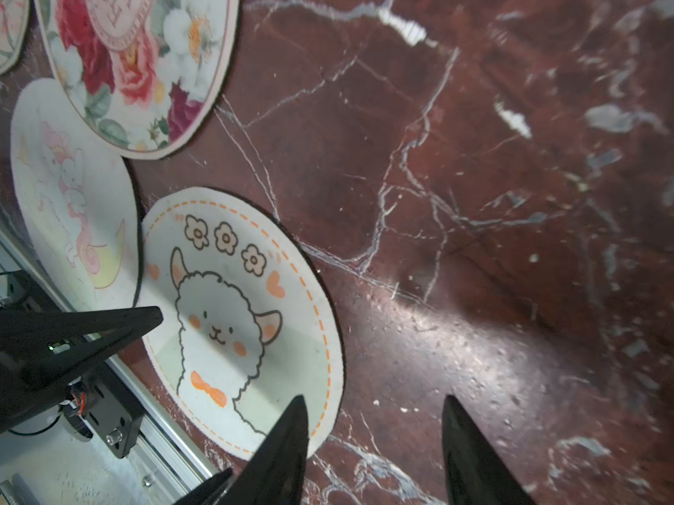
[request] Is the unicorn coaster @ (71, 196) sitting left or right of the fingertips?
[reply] Left, no doubt.
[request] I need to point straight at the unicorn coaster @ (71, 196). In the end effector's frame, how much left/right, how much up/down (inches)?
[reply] Move 9.3 inches left and 0.9 inches up.
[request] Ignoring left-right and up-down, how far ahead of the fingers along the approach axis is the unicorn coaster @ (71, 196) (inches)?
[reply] Approximately 5.9 inches.
